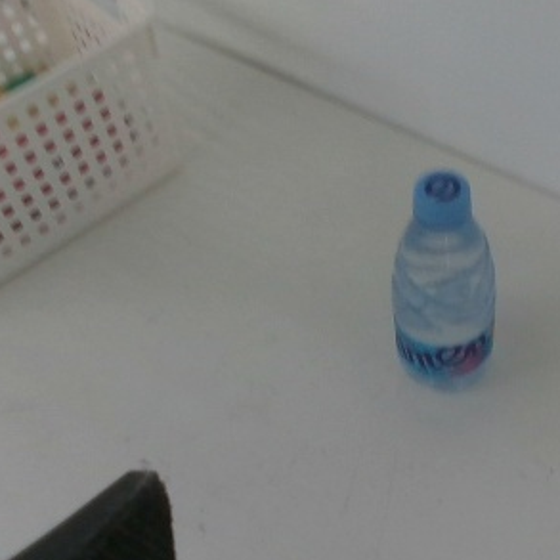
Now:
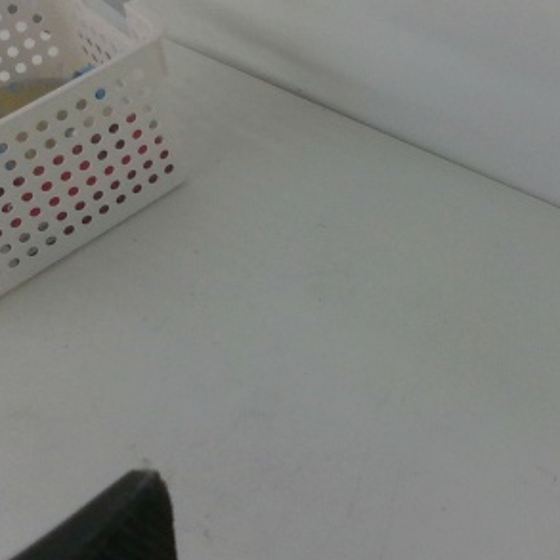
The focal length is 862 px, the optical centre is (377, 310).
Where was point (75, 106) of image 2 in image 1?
[66, 92]
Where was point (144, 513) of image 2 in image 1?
on the gripper
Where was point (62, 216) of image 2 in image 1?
[54, 205]
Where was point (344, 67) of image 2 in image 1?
[339, 52]
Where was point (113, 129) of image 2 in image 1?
[104, 115]
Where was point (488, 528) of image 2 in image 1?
[485, 519]
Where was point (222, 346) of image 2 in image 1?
[217, 337]
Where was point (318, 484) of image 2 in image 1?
[314, 475]
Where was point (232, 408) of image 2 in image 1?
[227, 399]
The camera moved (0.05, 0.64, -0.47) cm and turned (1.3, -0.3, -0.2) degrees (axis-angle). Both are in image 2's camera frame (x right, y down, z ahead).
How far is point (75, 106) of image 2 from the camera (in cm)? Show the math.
Match in image 1: (66, 92)
Lens distortion: small
Without the rotation = (66, 92) rotated by (-1.3, 0.3, 0.2) degrees = (73, 112)
Parallax in y = 112 - 106 = 6 px, too small to triangulate
Depth by eye ≈ 59.8 cm
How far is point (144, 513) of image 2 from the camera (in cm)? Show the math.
Match in image 1: it moves with the camera, so can't triangulate
Depth by eye ≈ 10.7 cm
